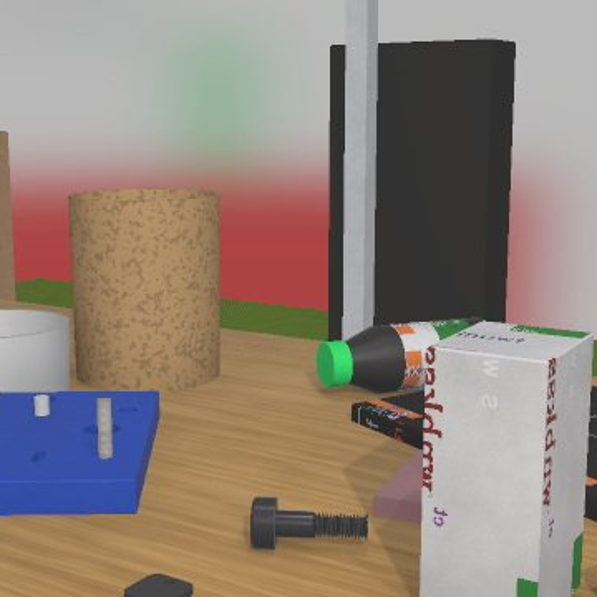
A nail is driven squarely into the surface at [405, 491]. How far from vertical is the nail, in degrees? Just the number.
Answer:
1
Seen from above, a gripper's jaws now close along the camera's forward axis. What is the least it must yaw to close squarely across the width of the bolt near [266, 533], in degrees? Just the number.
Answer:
4
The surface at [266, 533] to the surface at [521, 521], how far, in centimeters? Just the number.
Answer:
12.1
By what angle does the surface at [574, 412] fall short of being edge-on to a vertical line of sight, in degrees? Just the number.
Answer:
0
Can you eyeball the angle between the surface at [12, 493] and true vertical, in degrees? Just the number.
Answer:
0
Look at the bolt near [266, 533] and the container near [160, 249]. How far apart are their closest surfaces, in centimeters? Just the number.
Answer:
25.6
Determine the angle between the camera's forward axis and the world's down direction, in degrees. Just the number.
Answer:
80
